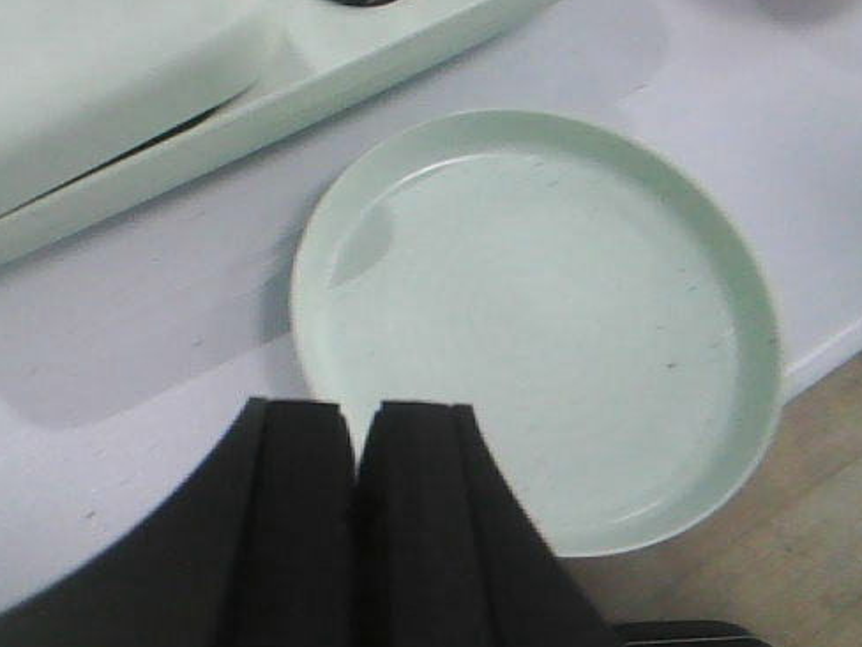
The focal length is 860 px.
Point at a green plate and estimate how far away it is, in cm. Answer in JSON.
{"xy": [520, 266], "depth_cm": 35.8}
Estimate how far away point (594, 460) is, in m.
0.32
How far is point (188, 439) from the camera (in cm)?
32.3
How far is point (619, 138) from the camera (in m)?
0.37
